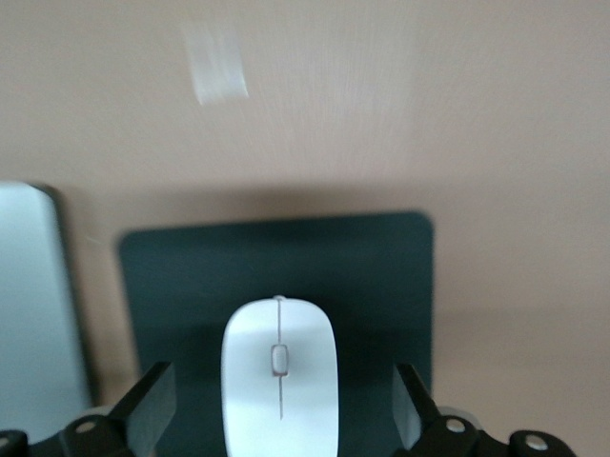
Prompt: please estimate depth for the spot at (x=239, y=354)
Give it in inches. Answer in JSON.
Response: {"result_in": 7.2}

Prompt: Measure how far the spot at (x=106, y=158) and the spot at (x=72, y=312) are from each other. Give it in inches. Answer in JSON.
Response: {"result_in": 3.2}

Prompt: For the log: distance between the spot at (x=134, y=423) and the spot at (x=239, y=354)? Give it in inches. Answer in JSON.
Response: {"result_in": 2.7}

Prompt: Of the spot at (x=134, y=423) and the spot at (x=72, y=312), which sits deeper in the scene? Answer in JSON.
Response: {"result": "spot at (x=72, y=312)"}

